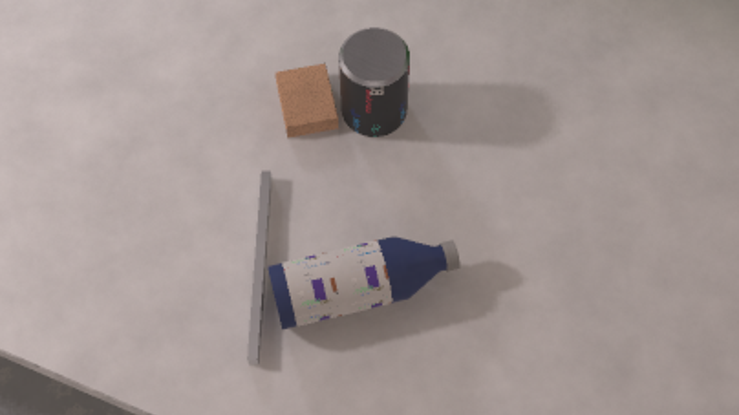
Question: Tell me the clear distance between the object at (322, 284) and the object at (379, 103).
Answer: 138 mm

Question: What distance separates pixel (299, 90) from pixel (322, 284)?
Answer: 254 mm

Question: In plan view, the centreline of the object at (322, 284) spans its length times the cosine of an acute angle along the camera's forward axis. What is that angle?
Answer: 76 degrees

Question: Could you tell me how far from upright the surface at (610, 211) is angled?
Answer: 90 degrees

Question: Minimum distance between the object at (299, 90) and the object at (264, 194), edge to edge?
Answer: 53 mm

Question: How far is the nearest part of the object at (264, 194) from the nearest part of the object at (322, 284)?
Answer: 7 mm

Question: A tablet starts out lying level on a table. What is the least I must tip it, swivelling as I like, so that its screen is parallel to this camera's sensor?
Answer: 26 degrees

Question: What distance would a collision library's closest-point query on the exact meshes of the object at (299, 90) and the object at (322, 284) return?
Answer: 161 mm

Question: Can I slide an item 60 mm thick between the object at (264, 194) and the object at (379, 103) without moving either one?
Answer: yes

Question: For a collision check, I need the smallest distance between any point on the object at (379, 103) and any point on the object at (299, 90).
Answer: 7 mm

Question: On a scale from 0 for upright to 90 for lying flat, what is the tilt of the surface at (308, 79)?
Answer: 90 degrees

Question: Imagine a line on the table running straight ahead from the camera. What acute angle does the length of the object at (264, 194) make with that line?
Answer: 2 degrees

